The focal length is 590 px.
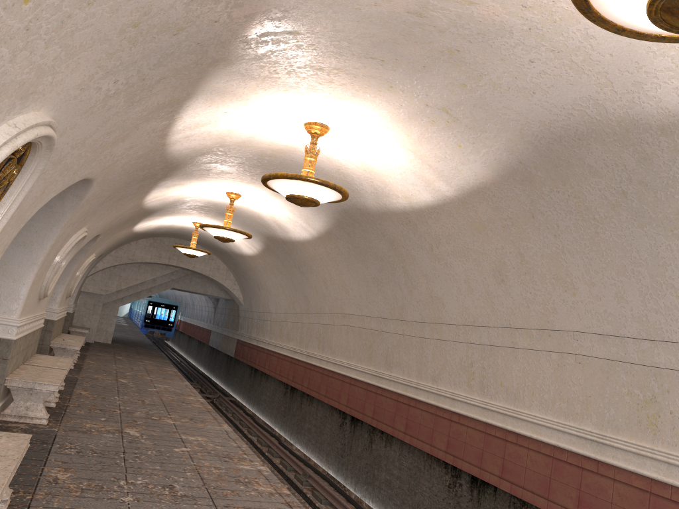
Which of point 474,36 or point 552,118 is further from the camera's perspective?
point 552,118

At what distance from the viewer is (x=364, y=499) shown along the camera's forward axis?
10082mm

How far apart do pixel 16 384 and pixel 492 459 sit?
585cm

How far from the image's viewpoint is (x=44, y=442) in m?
6.45

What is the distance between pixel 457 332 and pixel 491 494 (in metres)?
2.09

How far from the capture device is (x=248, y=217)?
13083 mm

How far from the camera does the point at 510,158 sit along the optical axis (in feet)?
18.4

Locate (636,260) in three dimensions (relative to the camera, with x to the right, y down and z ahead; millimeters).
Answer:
(2592, 55, 5137)

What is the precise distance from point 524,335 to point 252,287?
13.1 m

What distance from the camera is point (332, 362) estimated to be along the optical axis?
1241cm

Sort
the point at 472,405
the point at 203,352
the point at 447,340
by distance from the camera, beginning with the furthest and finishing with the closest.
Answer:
the point at 203,352, the point at 447,340, the point at 472,405

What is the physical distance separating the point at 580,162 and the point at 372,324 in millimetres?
6249

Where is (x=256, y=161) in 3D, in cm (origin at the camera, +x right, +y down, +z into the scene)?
(-121, -137, 864)

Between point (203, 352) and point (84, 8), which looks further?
point (203, 352)

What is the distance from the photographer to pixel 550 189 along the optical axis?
555cm

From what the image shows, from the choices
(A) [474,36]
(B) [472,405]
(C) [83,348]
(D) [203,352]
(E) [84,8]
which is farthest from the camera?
(D) [203,352]

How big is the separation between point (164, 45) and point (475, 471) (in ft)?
20.0

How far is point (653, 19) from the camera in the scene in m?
2.27

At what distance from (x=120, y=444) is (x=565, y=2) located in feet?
21.1

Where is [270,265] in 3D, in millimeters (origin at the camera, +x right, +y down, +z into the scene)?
(-1826, 291, 15649)

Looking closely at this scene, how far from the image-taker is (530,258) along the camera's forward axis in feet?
20.9

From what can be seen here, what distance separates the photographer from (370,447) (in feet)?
33.7

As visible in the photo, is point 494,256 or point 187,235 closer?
point 494,256
